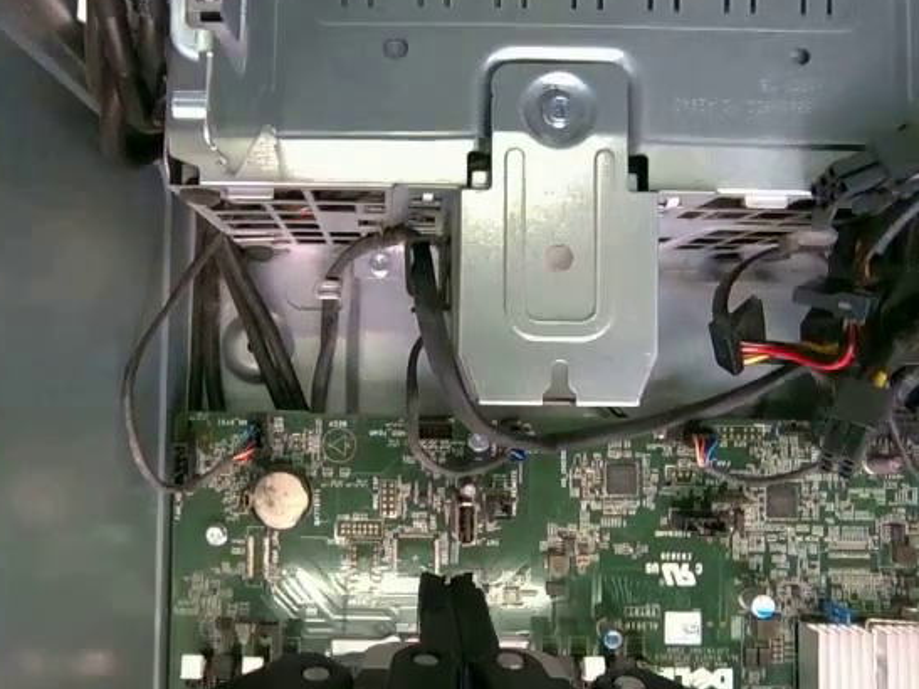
what length is the metal bracket at column 555, row 241
Answer:
The estimated length of the metal bracket at column 555, row 241 is 0.083 m.
What gripper opening do I need for the metal bracket at column 555, row 241?
Answer:
A grasp on the metal bracket at column 555, row 241 requires a jaw opening of about 0.049 m.
